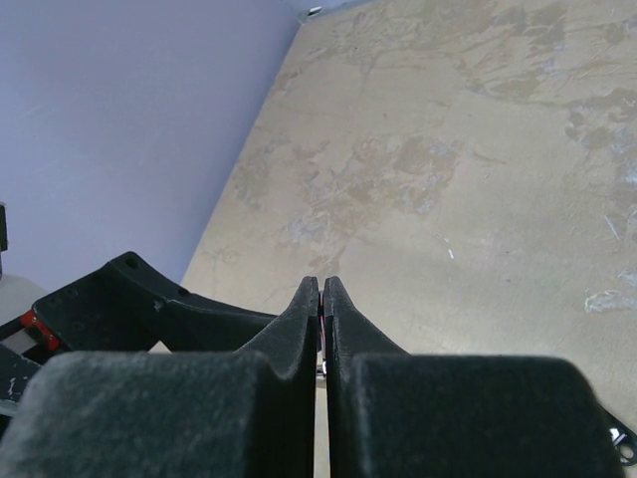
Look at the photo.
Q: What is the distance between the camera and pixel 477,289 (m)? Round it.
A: 0.31 meters
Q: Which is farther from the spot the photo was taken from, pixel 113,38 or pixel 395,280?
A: Pixel 113,38
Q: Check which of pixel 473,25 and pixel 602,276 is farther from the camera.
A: Pixel 473,25
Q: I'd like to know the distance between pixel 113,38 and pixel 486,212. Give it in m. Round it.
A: 0.54 meters
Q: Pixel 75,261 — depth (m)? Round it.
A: 0.55 meters
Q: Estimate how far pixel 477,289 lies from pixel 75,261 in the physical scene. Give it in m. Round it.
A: 0.54 meters
